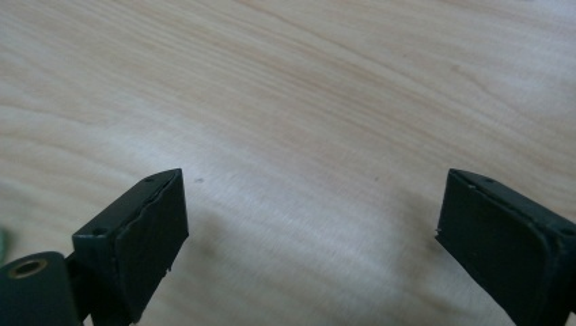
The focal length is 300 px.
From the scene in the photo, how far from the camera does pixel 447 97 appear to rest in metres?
0.125

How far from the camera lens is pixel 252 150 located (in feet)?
0.390

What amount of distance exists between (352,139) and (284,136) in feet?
0.090

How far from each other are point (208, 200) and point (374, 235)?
0.204ft

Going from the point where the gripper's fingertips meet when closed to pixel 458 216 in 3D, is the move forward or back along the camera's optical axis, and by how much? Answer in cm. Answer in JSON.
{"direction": "back", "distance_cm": 3.2}

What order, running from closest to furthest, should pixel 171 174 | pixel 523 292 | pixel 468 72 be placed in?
pixel 523 292 → pixel 171 174 → pixel 468 72

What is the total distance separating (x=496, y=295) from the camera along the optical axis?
0.069 metres

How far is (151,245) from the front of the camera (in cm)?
6.9

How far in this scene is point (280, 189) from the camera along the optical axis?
11.3cm

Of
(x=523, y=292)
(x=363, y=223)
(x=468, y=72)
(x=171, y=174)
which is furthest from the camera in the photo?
(x=468, y=72)

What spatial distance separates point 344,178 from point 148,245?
0.235 ft

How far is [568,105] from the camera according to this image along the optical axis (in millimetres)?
123

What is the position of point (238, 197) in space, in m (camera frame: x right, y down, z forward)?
(-0.019, 0.013, 0.112)

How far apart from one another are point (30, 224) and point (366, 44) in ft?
0.515

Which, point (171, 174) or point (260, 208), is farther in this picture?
point (260, 208)

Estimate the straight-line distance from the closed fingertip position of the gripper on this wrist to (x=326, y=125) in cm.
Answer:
2.5

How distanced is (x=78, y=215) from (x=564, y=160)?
0.616 feet

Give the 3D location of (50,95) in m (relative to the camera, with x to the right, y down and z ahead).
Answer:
(-0.106, -0.030, 0.131)

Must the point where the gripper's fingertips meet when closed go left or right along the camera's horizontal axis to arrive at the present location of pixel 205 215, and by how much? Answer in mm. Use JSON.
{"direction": "left", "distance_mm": 39}

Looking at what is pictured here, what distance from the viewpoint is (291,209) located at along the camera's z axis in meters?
0.110

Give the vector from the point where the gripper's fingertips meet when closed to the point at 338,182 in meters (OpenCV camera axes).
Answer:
(0.011, 0.001, 0.000)

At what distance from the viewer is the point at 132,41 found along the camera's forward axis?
142 mm

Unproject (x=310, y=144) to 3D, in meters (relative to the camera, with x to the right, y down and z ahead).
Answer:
(0.009, -0.007, 0.119)

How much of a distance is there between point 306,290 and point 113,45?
141 millimetres

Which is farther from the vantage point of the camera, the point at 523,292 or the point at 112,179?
the point at 112,179

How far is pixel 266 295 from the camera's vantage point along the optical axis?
99 millimetres
